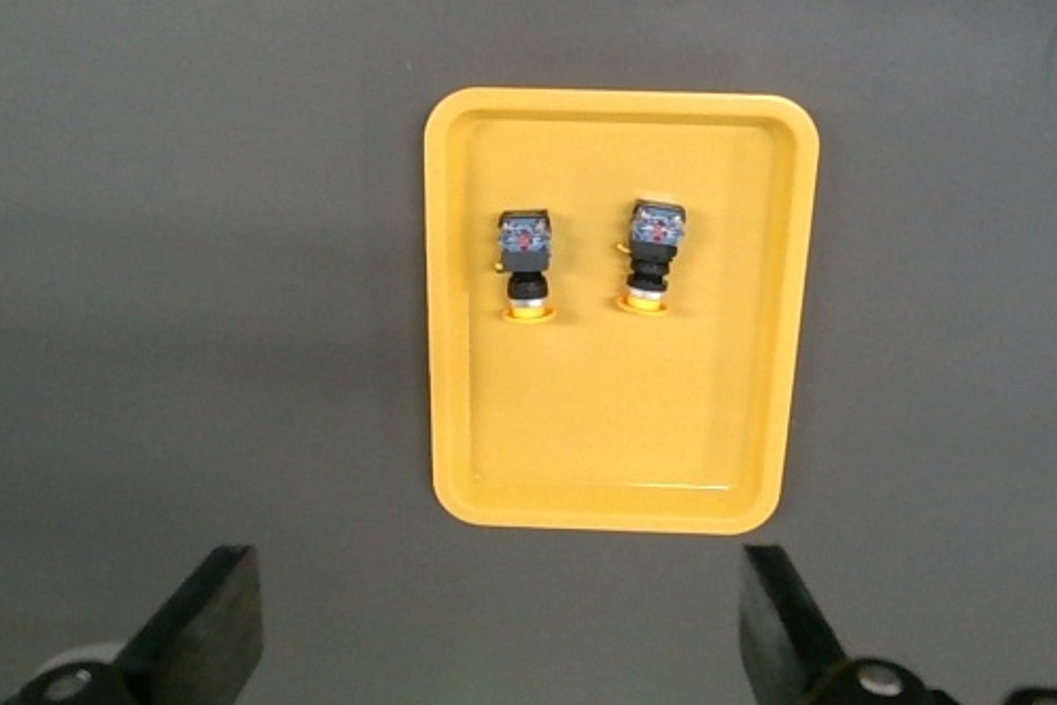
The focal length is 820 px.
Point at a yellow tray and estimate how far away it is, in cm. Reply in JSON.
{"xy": [597, 419], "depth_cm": 64.1}
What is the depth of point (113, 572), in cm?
70.8
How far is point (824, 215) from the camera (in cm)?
58.7
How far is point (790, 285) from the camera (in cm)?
57.6
